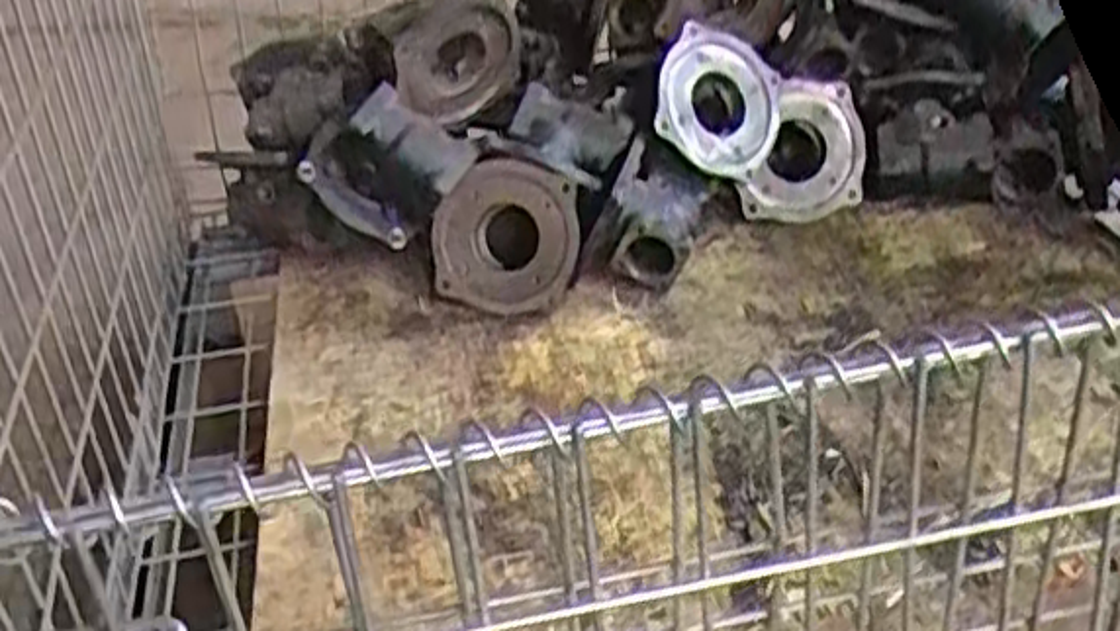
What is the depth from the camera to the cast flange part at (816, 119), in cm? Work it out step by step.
Edge pixels: (798, 78), (798, 224)
Actual size across the view ≈ 16.0 cm
Size in the image = 224 − 78 = 146 px
Focal length ≈ 1160 px
Distance from the camera = focal length × actual size ÷ size in the image = 1160 × 16.0 ÷ 146 = 127.1 cm
